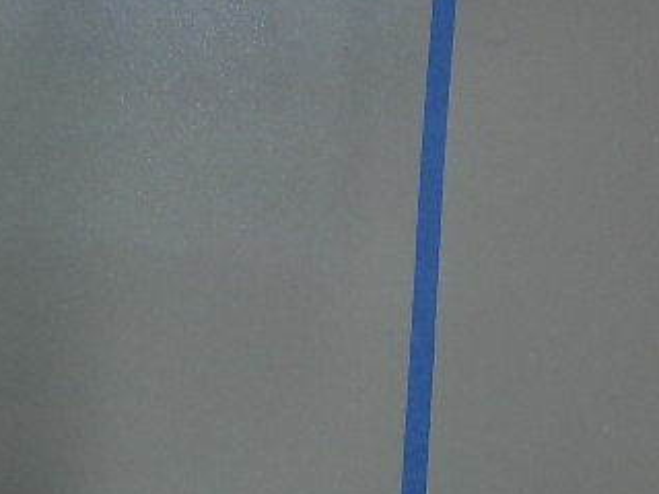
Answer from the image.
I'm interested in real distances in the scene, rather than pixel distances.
**Please determine how far apart the spot at <470, 332> and the spot at <493, 315> are.**
About 1.2 centimeters, straight-line.

**Measure how far the spot at <25, 143> and the spot at <44, 457> are from each other.**
Estimated: 12.2 centimeters.

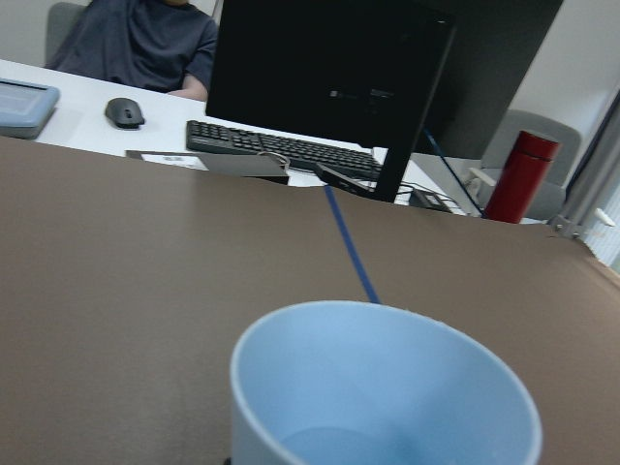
**Please determine how far apart the spot at <407, 245> and the spot at <302, 104> are.**
About 28.2 centimeters, straight-line.

**Measure how far the spot at <196, 259> and the spot at <568, 315> are from each other.**
Estimated: 40.0 centimeters.

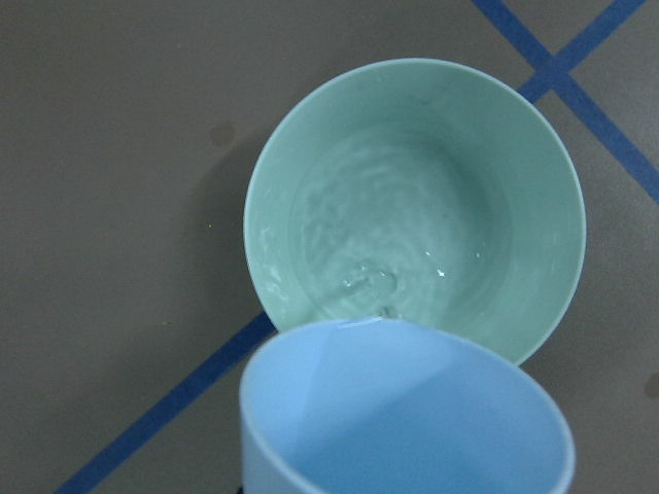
**Please determine how far apart the spot at <408, 116> and the spot at <568, 332> are.**
About 11.9 centimeters, straight-line.

**Measure how far the spot at <45, 321> and the spot at <384, 270> are from each other.**
Estimated: 15.5 centimeters.

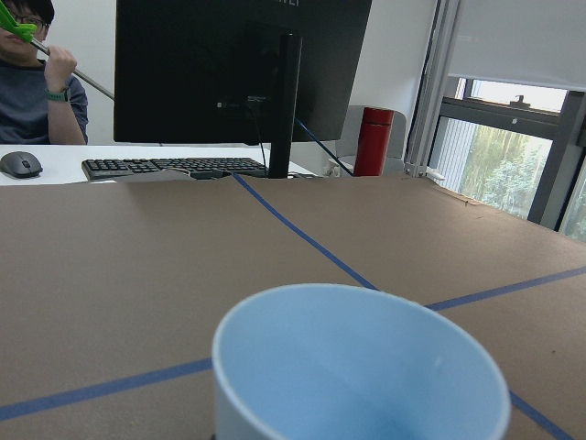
**Please determine how far apart the spot at <479, 357> and the spot at <168, 229> are.**
About 38.1 centimeters, straight-line.

**Measure how far the spot at <177, 37> and the spot at <37, 126> are from each other.**
Estimated: 88.9 centimeters.

